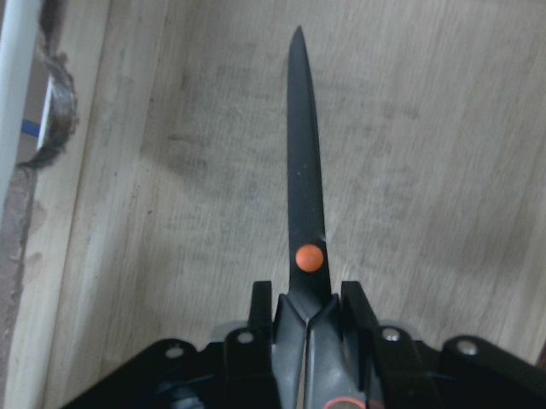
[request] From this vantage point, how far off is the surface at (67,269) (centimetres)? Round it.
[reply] 18 centimetres
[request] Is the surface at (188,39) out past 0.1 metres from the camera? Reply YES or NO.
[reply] YES
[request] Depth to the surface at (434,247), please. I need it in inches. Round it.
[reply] 8 inches
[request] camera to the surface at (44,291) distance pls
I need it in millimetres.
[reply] 167 millimetres
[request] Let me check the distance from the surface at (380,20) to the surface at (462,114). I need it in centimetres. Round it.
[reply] 6 centimetres
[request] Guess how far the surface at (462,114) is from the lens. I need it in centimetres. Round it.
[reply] 20 centimetres
